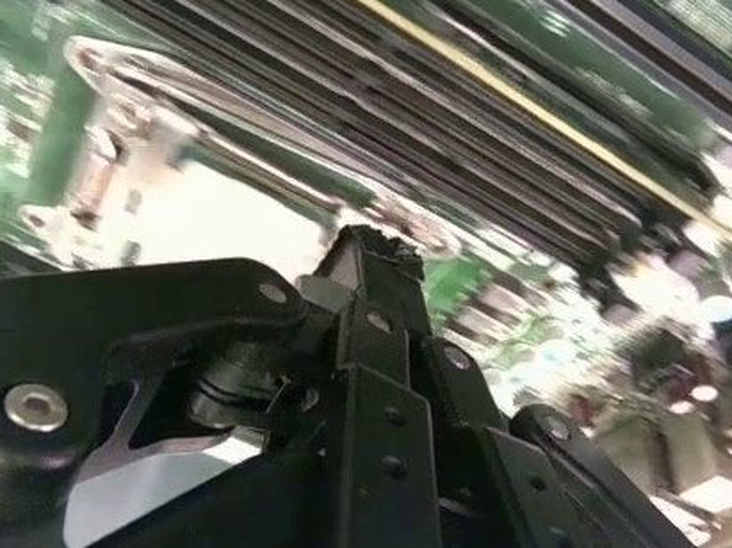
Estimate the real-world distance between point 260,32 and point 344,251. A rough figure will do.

Close to 49 mm.

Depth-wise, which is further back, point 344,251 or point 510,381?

Point 510,381 is farther.

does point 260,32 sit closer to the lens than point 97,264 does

Yes

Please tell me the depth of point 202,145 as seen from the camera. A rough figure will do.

It's 164 mm away.

